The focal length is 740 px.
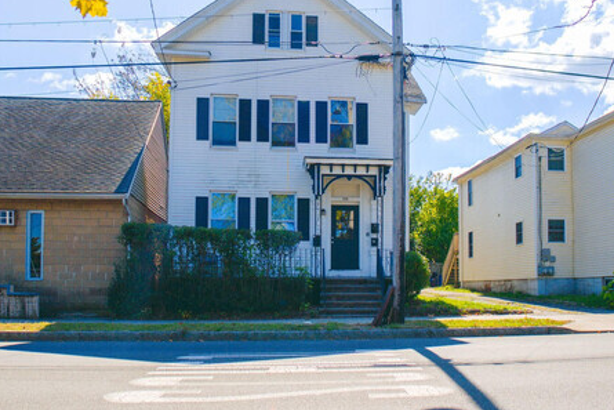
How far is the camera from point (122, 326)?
14379 mm

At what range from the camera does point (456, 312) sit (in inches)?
723

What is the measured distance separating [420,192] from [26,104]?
40467 millimetres

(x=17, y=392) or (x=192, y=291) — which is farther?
(x=192, y=291)

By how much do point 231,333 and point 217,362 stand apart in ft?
11.0

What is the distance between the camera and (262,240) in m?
17.6

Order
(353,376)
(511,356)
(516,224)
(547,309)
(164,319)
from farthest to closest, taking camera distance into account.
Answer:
1. (516,224)
2. (547,309)
3. (164,319)
4. (511,356)
5. (353,376)

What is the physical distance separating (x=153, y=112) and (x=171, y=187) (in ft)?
14.2

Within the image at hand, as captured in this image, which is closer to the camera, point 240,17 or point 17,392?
point 17,392

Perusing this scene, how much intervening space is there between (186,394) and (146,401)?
473 millimetres

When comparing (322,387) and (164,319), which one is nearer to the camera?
(322,387)

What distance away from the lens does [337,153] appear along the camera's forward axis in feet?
70.9

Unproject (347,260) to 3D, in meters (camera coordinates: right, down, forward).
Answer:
(1.14, 1.58, 21.50)

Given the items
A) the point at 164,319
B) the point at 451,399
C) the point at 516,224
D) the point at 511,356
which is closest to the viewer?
the point at 451,399

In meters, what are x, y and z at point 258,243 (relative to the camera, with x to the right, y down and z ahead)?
(-1.16, 0.92, 17.66)

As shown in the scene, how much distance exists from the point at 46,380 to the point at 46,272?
10584mm

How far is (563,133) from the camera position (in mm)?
27017

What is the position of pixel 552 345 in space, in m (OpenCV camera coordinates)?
(3.82, 2.19, 11.98)

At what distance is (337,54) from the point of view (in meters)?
21.9

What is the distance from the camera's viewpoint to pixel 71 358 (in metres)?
10.6

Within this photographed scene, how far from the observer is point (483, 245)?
33.0 meters

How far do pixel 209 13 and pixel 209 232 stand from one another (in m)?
7.44

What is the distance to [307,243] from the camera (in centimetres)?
2112
